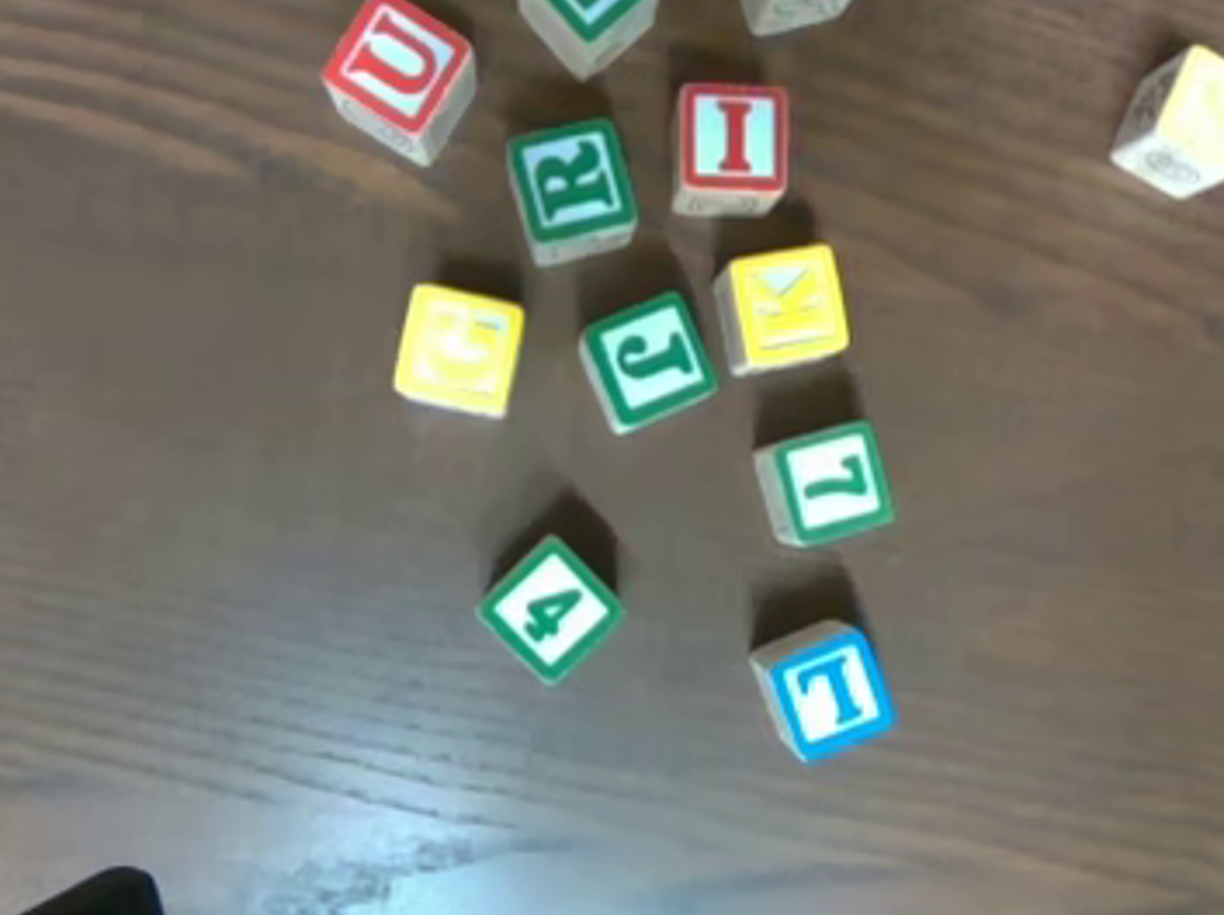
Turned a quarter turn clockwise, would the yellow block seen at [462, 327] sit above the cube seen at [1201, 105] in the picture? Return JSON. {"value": "yes"}
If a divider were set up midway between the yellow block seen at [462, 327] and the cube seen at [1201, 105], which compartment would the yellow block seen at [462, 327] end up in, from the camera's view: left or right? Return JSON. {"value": "left"}
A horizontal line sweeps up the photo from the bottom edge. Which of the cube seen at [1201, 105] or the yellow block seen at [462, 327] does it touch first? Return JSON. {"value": "the yellow block"}
